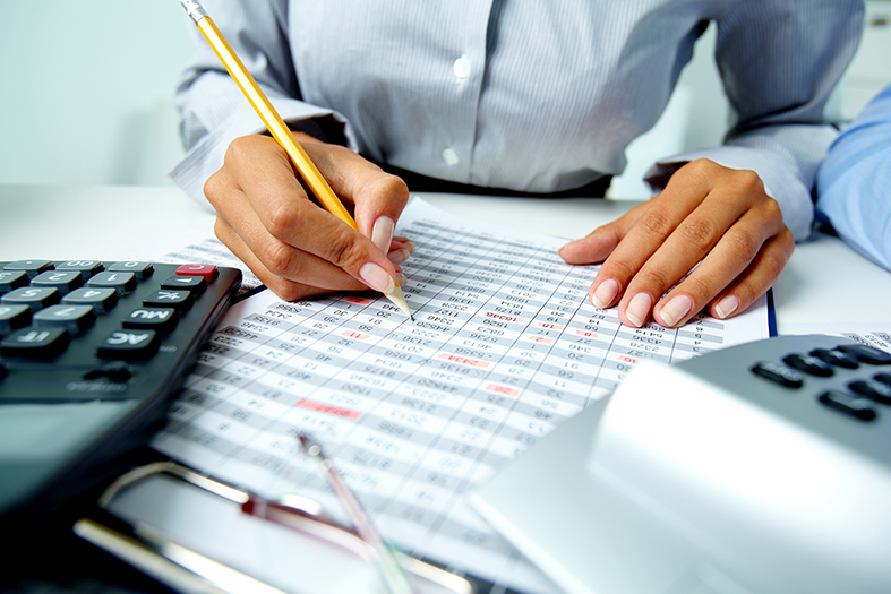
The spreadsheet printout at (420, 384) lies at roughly 8 inches from the camera.
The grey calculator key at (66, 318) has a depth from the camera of 8 inches.
